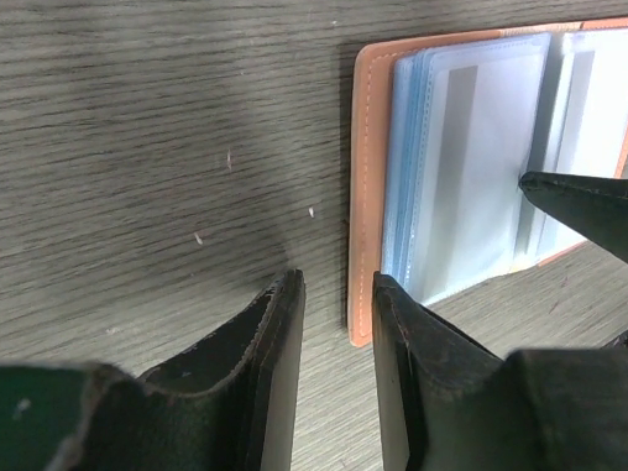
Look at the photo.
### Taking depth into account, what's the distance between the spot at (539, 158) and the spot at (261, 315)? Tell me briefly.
Approximately 13.0 centimeters.

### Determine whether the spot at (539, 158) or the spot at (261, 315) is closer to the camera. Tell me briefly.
The spot at (261, 315) is nearer.

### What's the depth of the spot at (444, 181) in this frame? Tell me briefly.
15.7 centimeters or so.

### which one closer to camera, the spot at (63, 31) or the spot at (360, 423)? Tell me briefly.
the spot at (63, 31)

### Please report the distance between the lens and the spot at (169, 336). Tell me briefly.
About 14.0 centimeters.

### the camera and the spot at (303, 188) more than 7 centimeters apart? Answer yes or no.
yes

